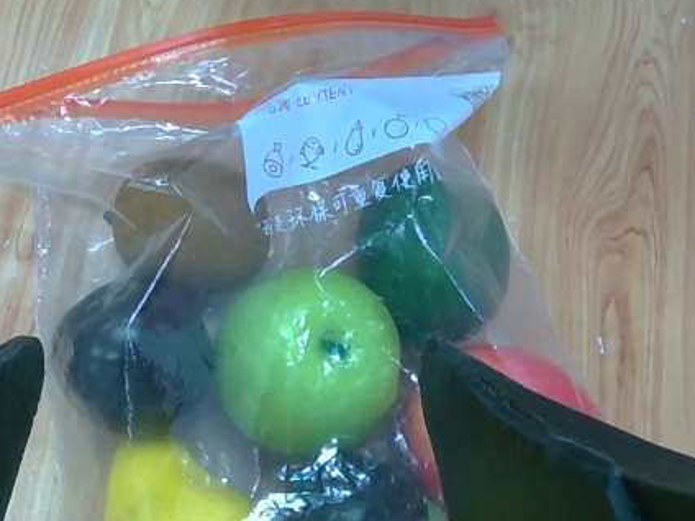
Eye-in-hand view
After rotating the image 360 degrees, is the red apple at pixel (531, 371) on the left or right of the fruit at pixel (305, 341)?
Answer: right
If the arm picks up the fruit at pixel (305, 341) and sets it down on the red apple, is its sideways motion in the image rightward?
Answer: yes
